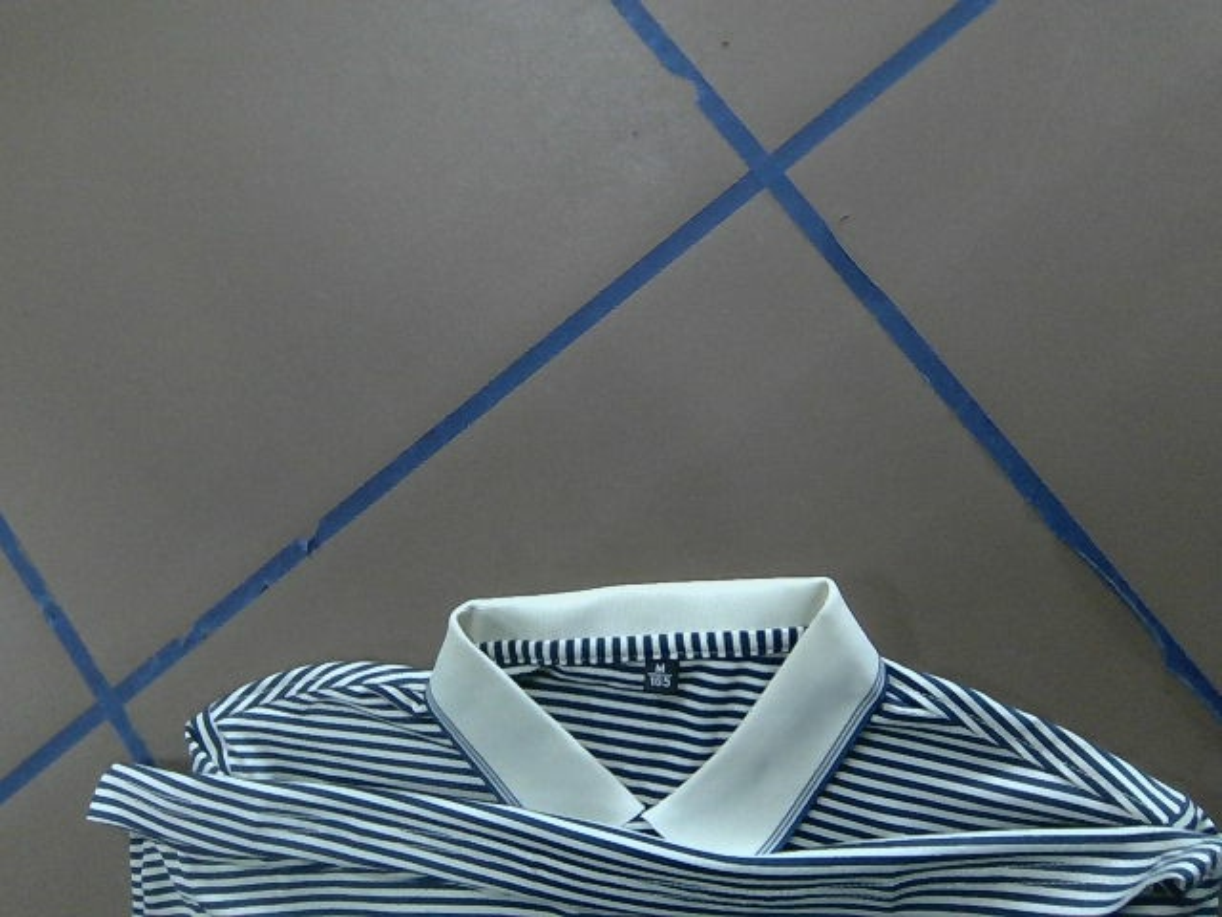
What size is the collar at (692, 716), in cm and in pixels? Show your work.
Actual span ≈ 17.5 cm
Opposite edges: (438, 716), (867, 716)
Span in pixels = 867 - 438 = 429 px
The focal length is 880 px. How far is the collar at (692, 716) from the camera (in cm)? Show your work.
Distance = focal length × actual span / span in pixels = 880 × 17.5 / 429 = 35.9 cm
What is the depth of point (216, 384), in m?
0.423
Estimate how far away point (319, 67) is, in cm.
42.6
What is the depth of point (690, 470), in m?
0.382
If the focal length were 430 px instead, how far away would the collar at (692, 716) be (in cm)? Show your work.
Distance = focal length × actual span / span in pixels = 430 × 17.5 / 429 = 17.5 cm
